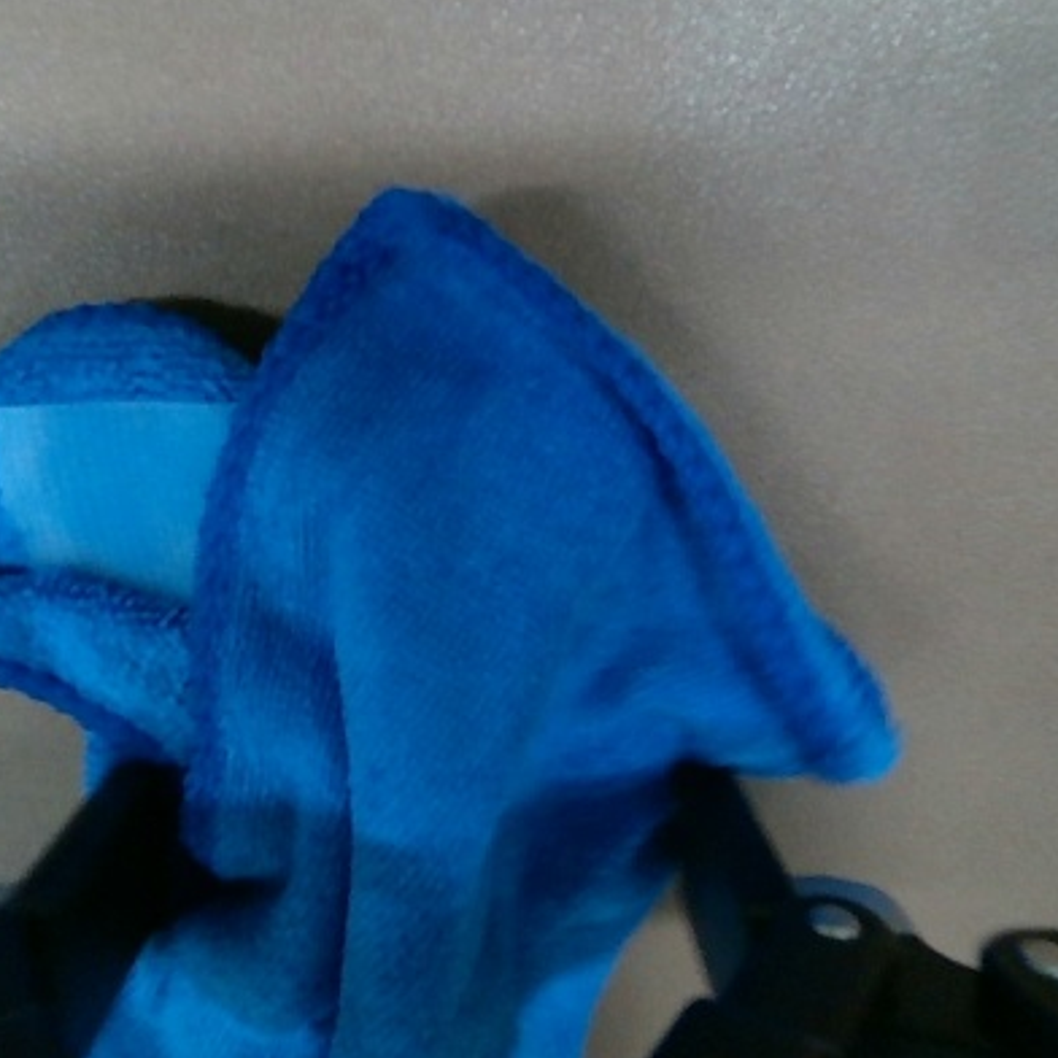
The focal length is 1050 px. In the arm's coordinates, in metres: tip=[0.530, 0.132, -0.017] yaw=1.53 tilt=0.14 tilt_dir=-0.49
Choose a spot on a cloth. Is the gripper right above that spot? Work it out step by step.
Cloth: pixel (427, 657)
Where the gripper would land: (418, 797)
Error right in the image ≈ 0.007 m
Error up in the image ≈ 0.045 m
Image right, in the arm's axes = (cos(yaw), sin(yaw)) = (cos(1.53), sin(1.53)) = (0.041, 0.999)
Image up, in the arm's axes = (-sin(yaw), cos(yaw)) = (-0.999, 0.041)
Move = error right × image right + error up × image up = 0.007 × (0.041, 0.999) + 0.045 × (-0.999, 0.041) = (-0.045, 0.009) m
Target = tip + move = (0.530, 0.132) + (-0.045, 0.009) = (0.485, 0.141) m
Length of the move = √((-0.045)² + 0.009²) = 0.046 m
Lined up (within 0.02 m)? 0.046 ≥ 0.02, so no
